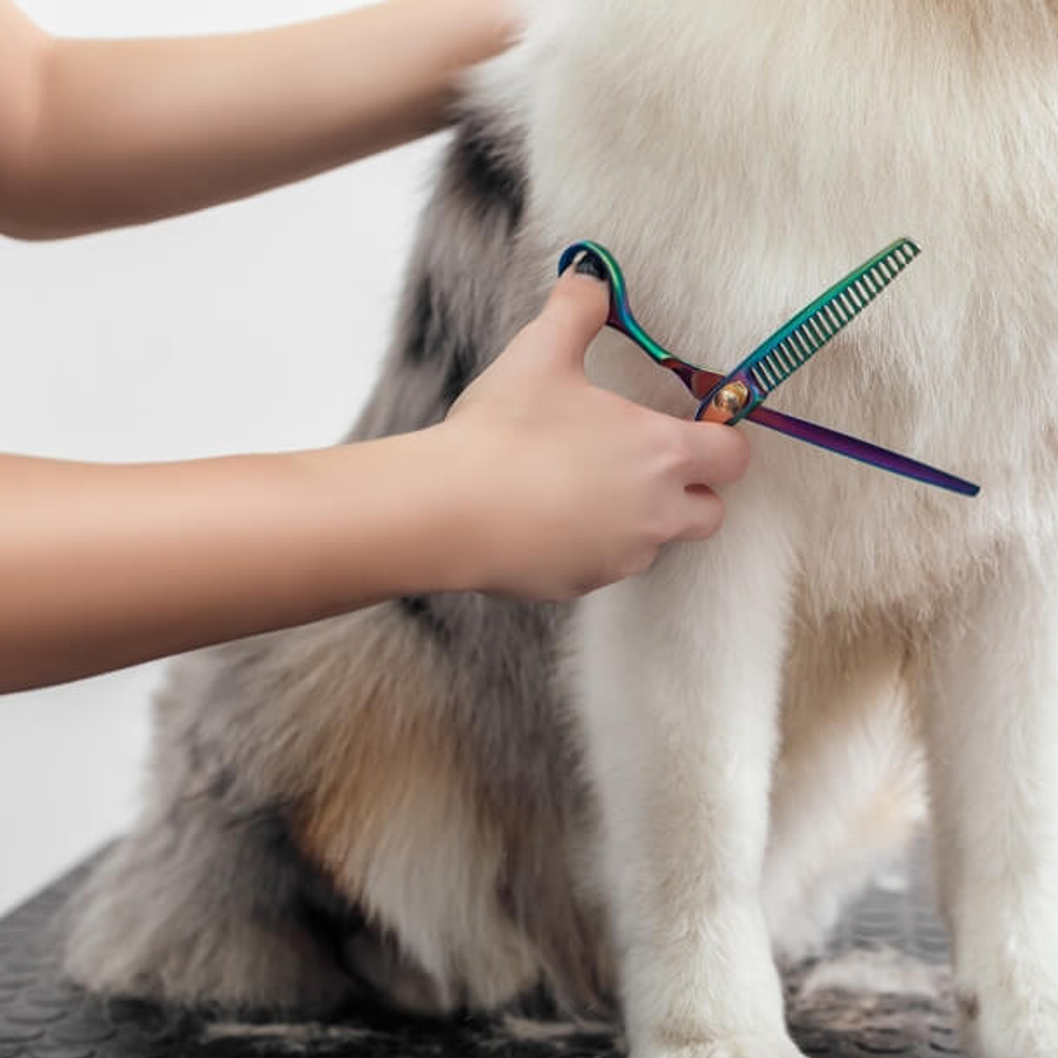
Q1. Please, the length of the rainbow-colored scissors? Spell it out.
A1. Seven inches.

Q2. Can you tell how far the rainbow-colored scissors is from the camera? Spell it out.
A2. Thirty-six inches.

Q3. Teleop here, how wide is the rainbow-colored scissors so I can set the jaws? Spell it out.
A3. Three inches.

